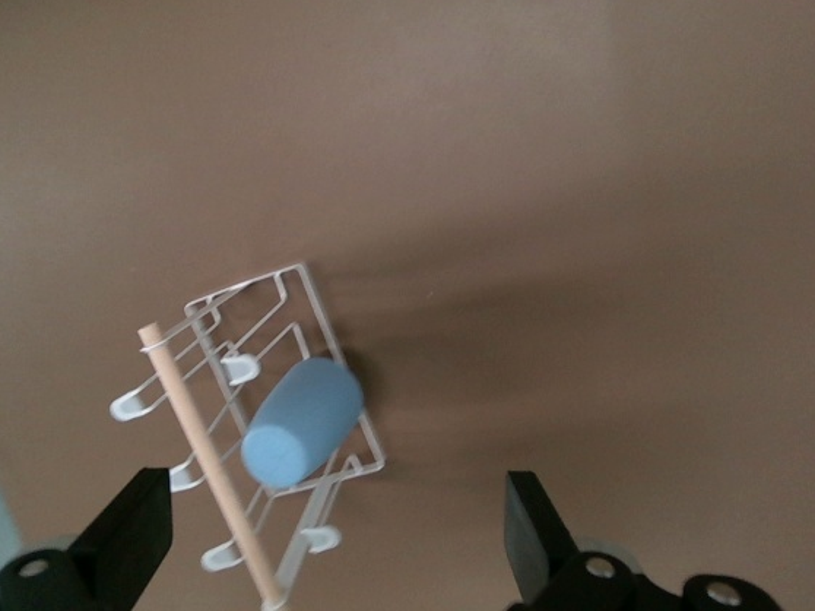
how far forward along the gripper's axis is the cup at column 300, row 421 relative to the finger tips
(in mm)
258 millimetres.

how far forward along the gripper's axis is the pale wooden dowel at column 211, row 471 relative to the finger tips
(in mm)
237 millimetres.

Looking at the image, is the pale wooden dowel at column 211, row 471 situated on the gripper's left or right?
Left.

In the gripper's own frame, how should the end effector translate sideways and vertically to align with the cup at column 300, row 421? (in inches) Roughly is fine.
Left: 2 inches / down: 3 inches.

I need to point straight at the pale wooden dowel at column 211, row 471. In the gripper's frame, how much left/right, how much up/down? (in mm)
Left: 111 millimetres / down: 108 millimetres.

